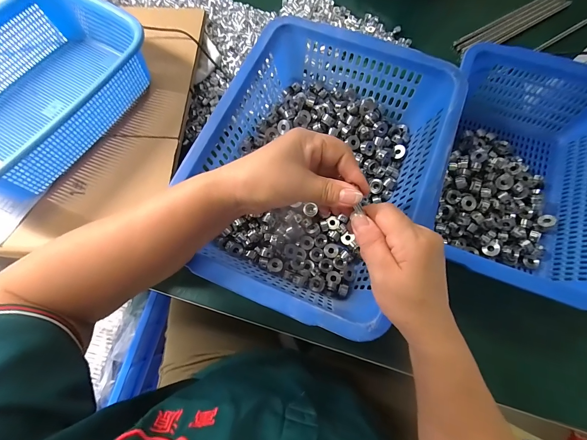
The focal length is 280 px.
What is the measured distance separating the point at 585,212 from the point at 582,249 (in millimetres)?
52

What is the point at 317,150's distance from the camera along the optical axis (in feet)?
0.80

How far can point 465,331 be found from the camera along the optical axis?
24.96 inches

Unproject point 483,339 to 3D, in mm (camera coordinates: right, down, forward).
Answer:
(402, 254, 596)

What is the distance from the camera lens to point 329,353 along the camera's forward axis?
592 mm

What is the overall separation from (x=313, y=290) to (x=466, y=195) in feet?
0.81

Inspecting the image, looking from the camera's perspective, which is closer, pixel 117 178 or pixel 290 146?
pixel 290 146

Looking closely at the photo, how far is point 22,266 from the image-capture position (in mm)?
238

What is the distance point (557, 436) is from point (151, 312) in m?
1.48

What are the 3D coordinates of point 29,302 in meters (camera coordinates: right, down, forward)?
(-0.214, 0.067, 0.228)

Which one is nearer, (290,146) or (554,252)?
(290,146)

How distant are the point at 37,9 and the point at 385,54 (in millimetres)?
479

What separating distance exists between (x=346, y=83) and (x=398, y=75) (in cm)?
7.4

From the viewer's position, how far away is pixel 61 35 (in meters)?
0.42

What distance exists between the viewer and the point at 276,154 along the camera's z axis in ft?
0.77

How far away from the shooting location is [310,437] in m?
0.20

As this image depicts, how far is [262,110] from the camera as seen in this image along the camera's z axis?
0.41m

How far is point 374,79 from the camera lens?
400 millimetres

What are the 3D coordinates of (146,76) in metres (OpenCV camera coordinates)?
(-0.207, -0.202, 0.395)

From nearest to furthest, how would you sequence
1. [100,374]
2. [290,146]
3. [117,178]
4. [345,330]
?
[290,146], [345,330], [117,178], [100,374]

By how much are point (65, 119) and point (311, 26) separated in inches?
12.77

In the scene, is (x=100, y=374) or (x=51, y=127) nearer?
(x=51, y=127)

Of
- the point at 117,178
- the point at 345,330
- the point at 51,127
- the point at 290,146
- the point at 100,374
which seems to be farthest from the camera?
the point at 100,374
